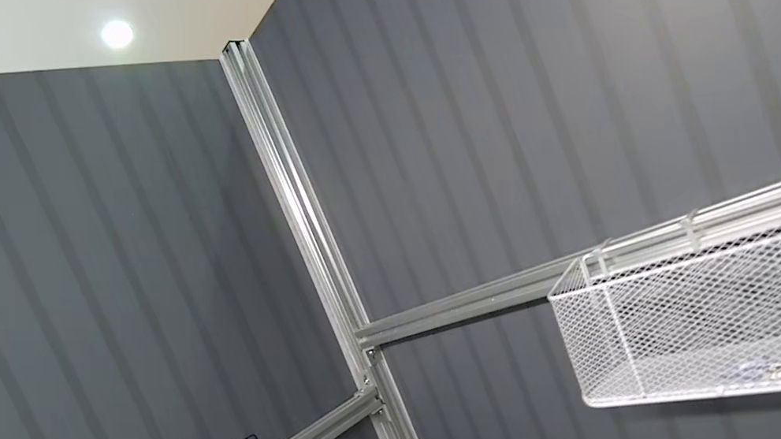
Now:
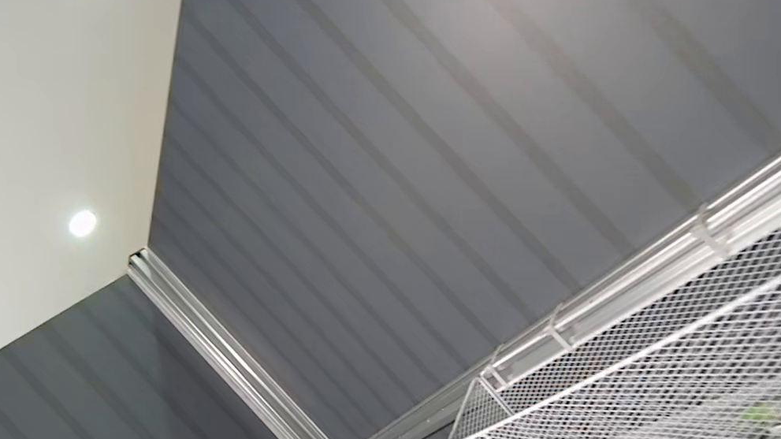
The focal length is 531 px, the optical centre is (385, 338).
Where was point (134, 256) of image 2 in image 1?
[232, 44]
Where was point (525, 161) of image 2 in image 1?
[734, 49]
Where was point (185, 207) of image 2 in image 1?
[318, 7]
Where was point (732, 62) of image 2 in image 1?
out of view
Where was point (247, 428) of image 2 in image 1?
[289, 260]
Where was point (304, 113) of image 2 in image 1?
out of view
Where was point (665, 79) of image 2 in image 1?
out of view
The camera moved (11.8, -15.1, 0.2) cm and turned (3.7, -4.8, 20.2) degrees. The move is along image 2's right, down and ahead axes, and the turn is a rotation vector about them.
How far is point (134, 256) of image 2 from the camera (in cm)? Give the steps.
Match in image 1: (232, 44)
Lens distortion: small, but non-square pixels can throw off triangulation
Depth by eye ≈ 85.7 cm
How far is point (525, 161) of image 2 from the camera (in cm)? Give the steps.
Match in image 1: (734, 49)
Lens distortion: small, but non-square pixels can throw off triangulation
Depth by eye ≈ 42.1 cm
